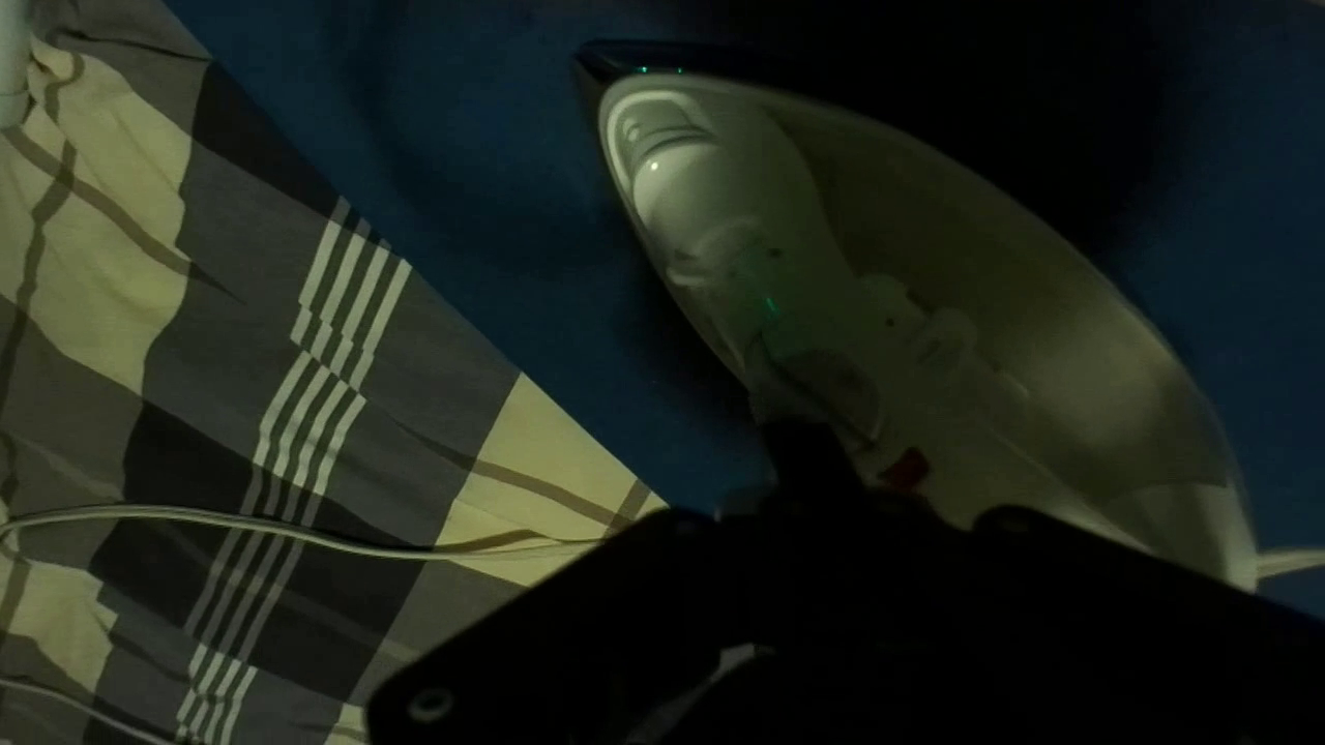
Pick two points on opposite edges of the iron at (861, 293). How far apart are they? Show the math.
Real size ~ 22.0 cm
Endpoints: (602, 146), (1243, 510)
Apparent size = sqrt((1243 - 602)**2 + (510 - 146)**2) = 737 px
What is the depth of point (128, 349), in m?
0.366
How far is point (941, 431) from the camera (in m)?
0.178
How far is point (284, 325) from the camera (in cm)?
34.1
